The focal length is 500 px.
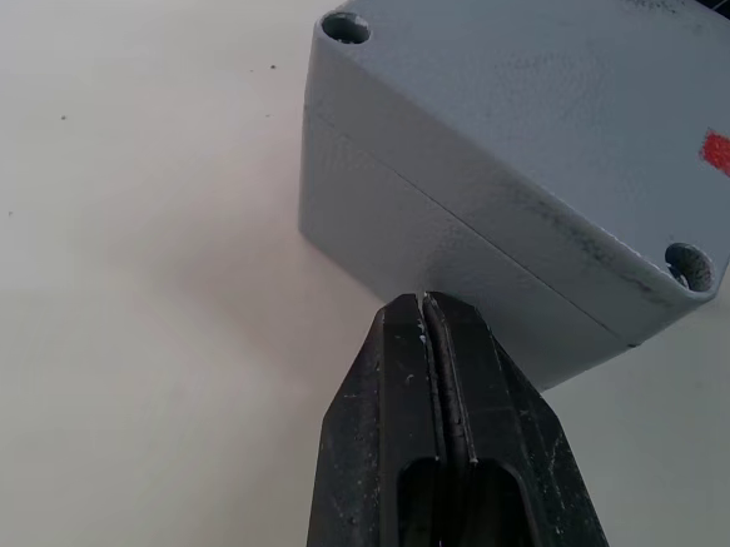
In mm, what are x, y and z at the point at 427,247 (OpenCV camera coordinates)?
(11, -5, 87)

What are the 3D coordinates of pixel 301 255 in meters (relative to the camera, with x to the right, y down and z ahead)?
(-0.015, -0.004, 0.121)

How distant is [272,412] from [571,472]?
6.2 centimetres

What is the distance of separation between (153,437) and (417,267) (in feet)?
0.200

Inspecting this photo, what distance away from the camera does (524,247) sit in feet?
0.243

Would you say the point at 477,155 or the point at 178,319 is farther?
the point at 178,319

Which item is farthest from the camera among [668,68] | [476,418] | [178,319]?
[178,319]

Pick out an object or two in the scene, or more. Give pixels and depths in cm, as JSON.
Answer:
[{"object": "lid", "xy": [562, 109], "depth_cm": 7.5}]

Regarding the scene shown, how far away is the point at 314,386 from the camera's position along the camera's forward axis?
0.106 meters

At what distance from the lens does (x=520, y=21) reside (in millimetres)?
85

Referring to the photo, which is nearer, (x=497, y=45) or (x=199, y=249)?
(x=497, y=45)

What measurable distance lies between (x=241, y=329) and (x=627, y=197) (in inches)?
3.15

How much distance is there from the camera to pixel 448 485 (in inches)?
2.37

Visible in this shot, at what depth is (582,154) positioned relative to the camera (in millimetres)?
71

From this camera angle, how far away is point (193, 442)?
0.097 meters

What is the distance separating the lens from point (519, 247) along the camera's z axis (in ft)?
0.245

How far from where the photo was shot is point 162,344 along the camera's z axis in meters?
0.105

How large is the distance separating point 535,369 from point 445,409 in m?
0.033
